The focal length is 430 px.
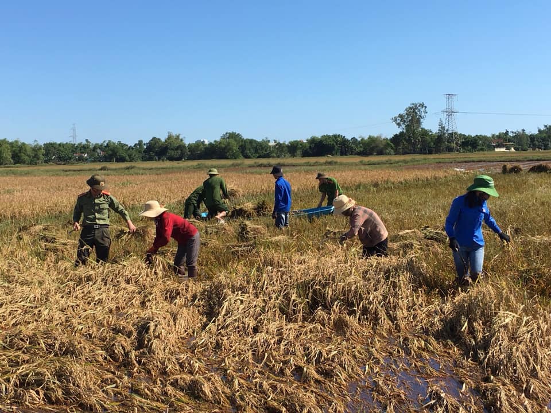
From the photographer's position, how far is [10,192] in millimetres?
21156

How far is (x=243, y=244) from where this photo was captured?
712 centimetres

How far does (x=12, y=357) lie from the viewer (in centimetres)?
381

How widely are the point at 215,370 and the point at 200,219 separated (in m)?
6.21

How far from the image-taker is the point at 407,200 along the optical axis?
13711 mm

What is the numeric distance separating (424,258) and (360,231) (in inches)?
35.5

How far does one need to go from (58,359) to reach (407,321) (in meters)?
3.28

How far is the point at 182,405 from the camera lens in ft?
10.5

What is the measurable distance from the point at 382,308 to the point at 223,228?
465 cm

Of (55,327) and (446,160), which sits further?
(446,160)

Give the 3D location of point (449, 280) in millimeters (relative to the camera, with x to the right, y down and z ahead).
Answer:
(2058, 881, 5148)

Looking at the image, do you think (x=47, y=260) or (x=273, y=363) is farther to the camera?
(x=47, y=260)

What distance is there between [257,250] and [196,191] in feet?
11.8

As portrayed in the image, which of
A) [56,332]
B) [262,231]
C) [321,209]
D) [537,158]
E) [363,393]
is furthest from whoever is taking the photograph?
[537,158]

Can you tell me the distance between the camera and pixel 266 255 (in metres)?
5.90

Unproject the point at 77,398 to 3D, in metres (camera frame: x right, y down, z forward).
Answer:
(-1.52, 1.47, 3.32)

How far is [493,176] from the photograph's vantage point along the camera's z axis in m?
22.8

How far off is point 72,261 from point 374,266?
4.37 meters

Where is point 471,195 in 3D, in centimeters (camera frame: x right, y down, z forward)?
(219, -12, 485)

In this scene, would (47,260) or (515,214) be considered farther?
(515,214)

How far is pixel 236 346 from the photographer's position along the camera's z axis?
3.98m

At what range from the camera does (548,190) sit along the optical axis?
13914mm

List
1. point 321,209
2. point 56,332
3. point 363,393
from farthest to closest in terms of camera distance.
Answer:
point 321,209 → point 56,332 → point 363,393
